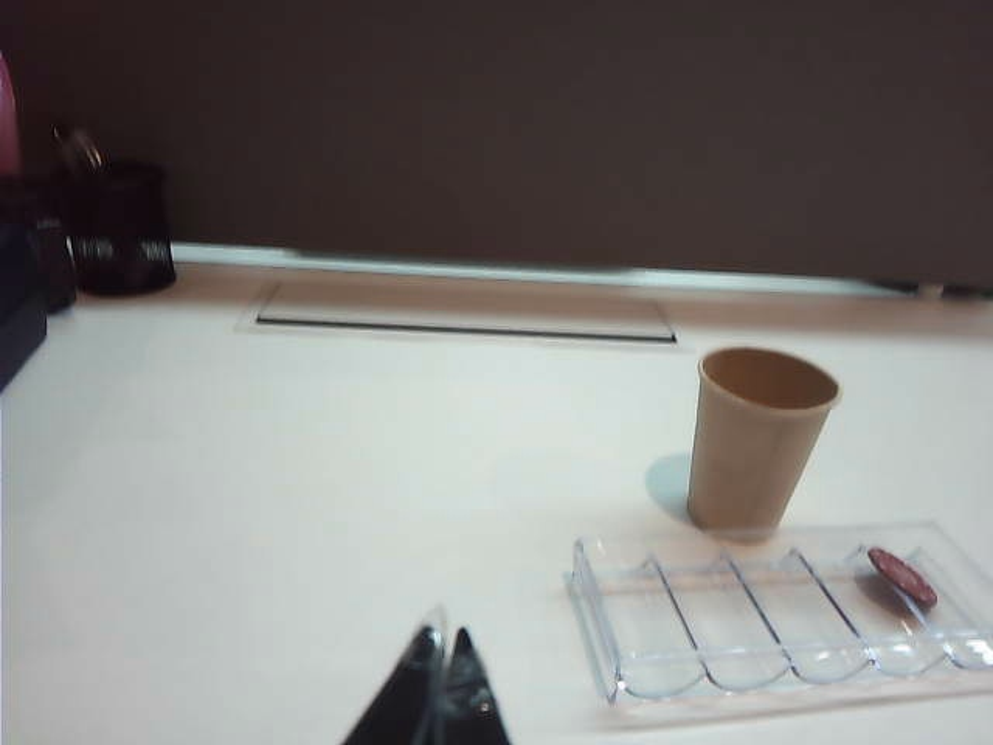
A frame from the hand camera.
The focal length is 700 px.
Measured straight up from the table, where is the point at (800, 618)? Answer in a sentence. Its height is 0.0 centimeters.
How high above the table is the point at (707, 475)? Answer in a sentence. Its height is 3.8 centimeters.
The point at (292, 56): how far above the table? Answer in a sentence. Its height is 20.0 centimeters.
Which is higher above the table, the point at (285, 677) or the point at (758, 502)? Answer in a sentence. The point at (758, 502) is higher.
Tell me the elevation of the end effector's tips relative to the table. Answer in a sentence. The drop is 18.4 centimeters.
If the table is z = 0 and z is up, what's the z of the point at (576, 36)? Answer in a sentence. It's 23.3 centimeters up.
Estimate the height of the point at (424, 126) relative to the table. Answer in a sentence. Its height is 15.1 centimeters.
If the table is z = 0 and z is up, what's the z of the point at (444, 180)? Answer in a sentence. It's 10.3 centimeters up.
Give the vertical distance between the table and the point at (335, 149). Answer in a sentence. Its height is 12.5 centimeters.
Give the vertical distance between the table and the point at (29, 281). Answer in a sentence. It's 5.4 centimeters up.
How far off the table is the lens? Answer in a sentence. It's 26.3 centimeters up.
